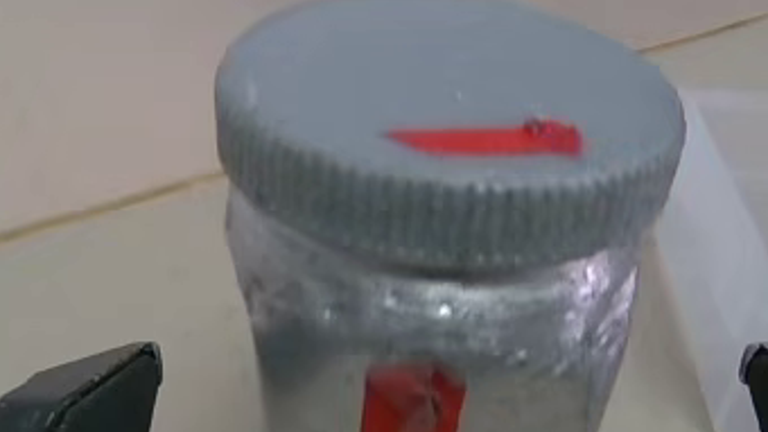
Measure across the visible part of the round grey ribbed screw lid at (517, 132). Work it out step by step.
Real size ≈ 4.6 cm
Endpoints: (217, 132), (683, 132)
Apparent size = 683 − 217 = 466 px
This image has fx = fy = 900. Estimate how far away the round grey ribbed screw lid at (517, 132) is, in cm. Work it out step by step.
Distance from the camera = focal length × real size / apparent size = 900 × 4.6 / 466 = 8.9 cm
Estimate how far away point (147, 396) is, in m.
0.101
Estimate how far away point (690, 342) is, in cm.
22.2
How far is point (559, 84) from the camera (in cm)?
9.2
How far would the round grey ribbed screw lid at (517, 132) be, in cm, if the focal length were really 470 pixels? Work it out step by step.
Distance from the camera = focal length × real size / apparent size = 470 × 4.6 / 466 = 4.6 cm
